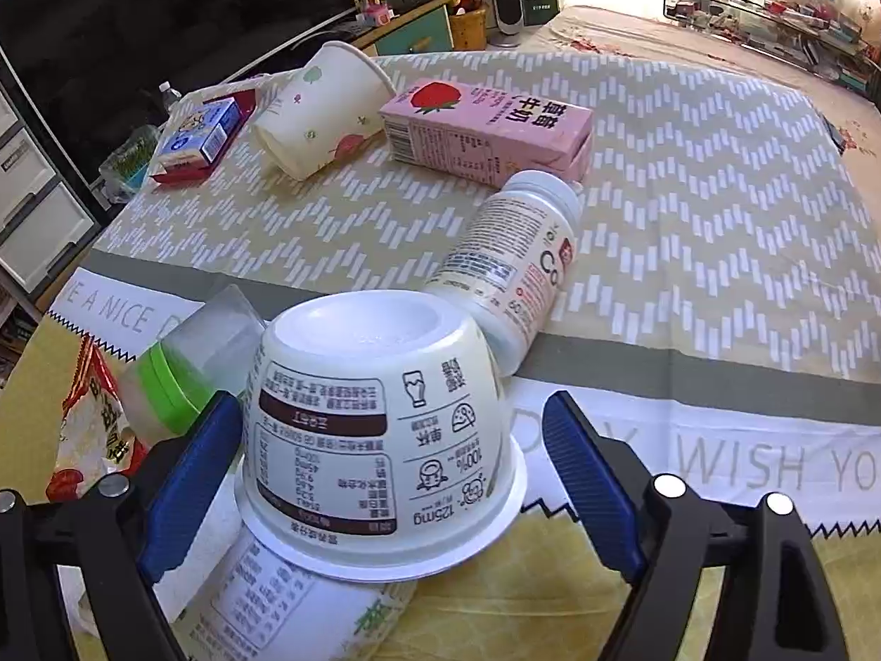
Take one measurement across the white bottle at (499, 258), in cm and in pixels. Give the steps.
Real size ≈ 4.2 cm
Endpoints: (463, 237), (557, 293)
Apparent size = √((557 - 463)² + (293 - 237)²) = 109 px
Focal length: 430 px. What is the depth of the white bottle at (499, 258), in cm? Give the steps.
Distance from the camera = focal length · real size / apparent size = 430 · 4.2 / 109 = 16.6 cm
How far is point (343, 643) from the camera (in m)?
0.084
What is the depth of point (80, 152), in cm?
110.6
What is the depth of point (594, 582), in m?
0.110
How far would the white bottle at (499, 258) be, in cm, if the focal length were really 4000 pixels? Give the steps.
Distance from the camera = focal length · real size / apparent size = 4000 · 4.2 / 109 = 154.1 cm
